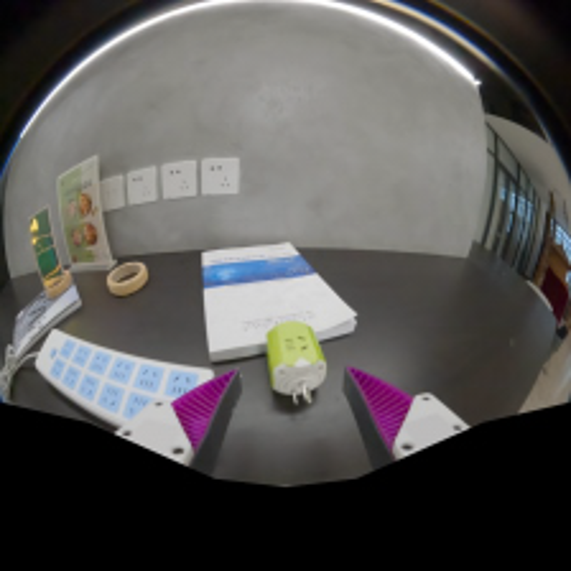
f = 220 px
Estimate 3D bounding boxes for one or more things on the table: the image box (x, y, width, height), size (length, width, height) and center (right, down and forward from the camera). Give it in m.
- green plug adapter: [268, 321, 58, 82], [0.081, 0.056, 0.056], [0.007, 0.092, 0.241] m

